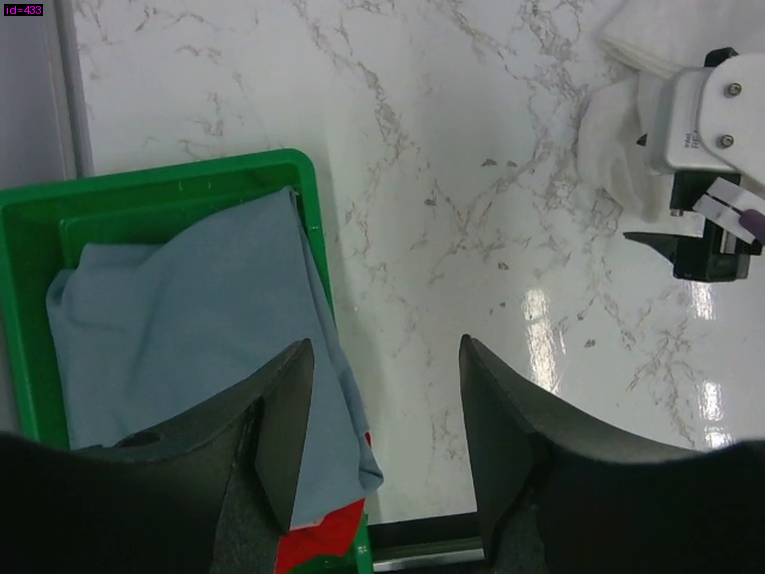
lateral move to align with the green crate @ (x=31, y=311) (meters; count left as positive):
0.274
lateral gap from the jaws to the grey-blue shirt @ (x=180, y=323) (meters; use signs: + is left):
0.150
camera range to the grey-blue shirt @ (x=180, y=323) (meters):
0.338
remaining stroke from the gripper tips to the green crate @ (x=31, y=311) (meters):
0.134
